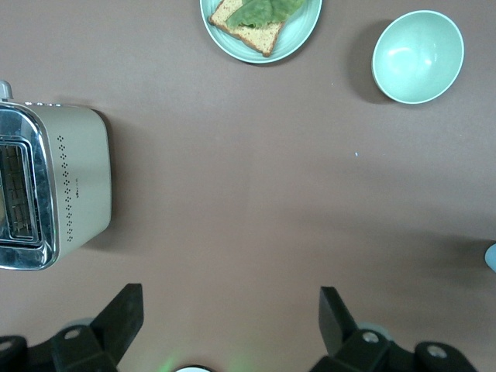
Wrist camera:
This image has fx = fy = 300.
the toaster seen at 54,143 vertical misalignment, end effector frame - 10.4 cm up
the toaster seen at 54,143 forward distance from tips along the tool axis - 27.6 cm
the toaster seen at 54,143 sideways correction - 27.3 cm left
